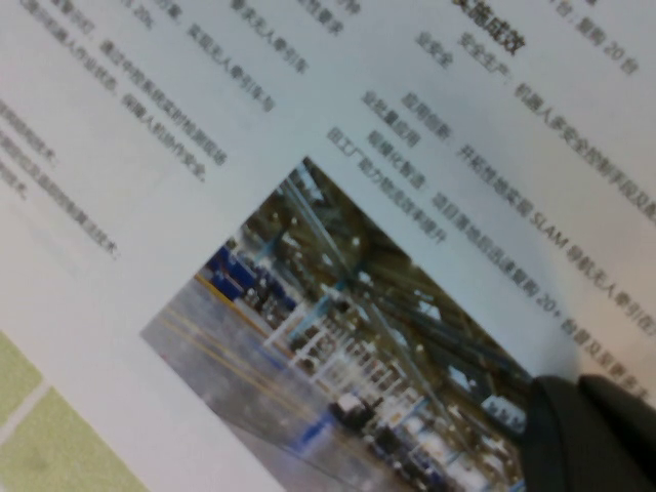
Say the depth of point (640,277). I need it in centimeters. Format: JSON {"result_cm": 12.2}
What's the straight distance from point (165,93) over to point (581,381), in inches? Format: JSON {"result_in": 4.0}
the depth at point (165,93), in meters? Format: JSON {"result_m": 0.135}
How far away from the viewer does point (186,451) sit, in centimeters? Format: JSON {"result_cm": 14.0}
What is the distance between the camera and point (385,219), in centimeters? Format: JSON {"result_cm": 12.9}
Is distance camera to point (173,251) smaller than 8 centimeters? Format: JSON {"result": false}
